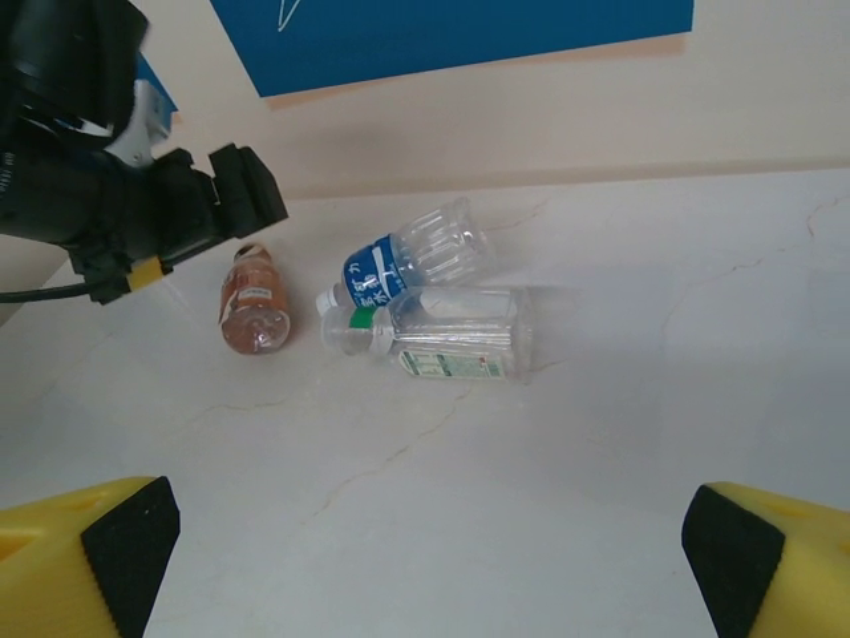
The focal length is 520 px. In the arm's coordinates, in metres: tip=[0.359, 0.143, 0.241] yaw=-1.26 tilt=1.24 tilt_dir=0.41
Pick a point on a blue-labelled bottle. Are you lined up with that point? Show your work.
Blue-labelled bottle: pixel (441, 249)
Going straight down, the gripper lands: below the image
Offset right in the image ≈ -0.036 m
Offset up in the image ≈ 0.286 m
Image right, in the arm's axes = (cos(yaw), sin(yaw)) = (cos(-1.26), sin(-1.26)) = (0.306, -0.952)
Image up, in the arm's axes = (-sin(yaw), cos(yaw)) = (0.952, 0.306)
Move = offset right × image right + offset up × image up = -0.036 × (0.306, -0.952) + 0.286 × (0.952, 0.306) = (0.261, 0.122) m
New position = tip + move = (0.359, 0.143) + (0.261, 0.122) = (0.620, 0.265) m
Length of the move = √(0.261² + 0.122²) = 0.288 m
Lined up (within 0.02 m)? 0.288 ≥ 0.02, so no
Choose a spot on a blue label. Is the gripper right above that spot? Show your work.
Blue label: pixel (373, 279)
Going straight down, the gripper lands: below the image
Offset right in the image ≈ -0.094 m
Offset up in the image ≈ 0.273 m
Image right, in the arm's axes = (cos(yaw), sin(yaw)) = (cos(-1.26), sin(-1.26)) = (0.306, -0.952)
Image up, in the arm's axes = (-sin(yaw), cos(yaw)) = (0.952, 0.306)
Move = offset right × image right + offset up × image up = -0.094 × (0.306, -0.952) + 0.273 × (0.952, 0.306) = (0.231, 0.173) m
New position = tip + move = (0.359, 0.143) + (0.231, 0.173) = (0.590, 0.316) m
Length of the move = √(0.231² + 0.173²) = 0.289 m
Lined up (within 0.02 m)? 0.289 ≥ 0.02, so no
